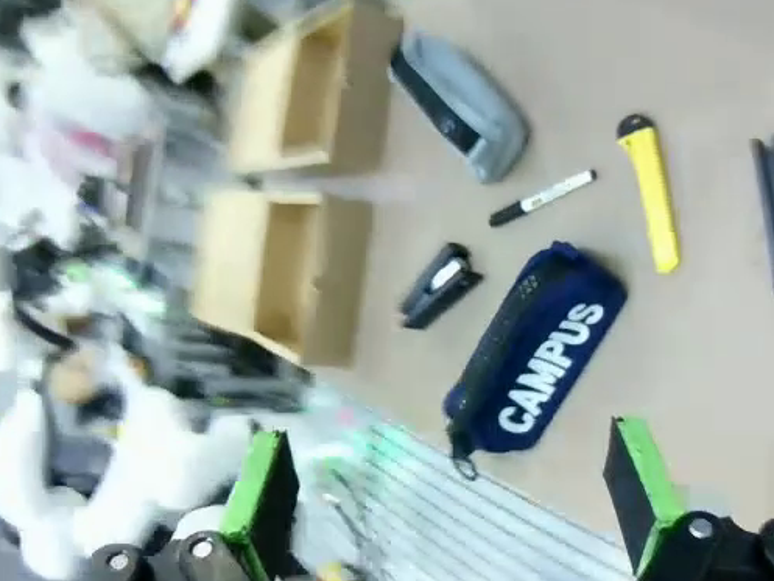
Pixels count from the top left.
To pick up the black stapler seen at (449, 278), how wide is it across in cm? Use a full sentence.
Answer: Width-wise, the black stapler seen at (449, 278) comes in at 5 centimetres.
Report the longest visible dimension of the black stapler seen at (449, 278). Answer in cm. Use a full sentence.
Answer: Lengthwise, the black stapler seen at (449, 278) comes in at around 12 centimetres.
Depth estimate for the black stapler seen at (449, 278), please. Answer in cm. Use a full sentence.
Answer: The range from the camera to the black stapler seen at (449, 278) is 64 centimetres.
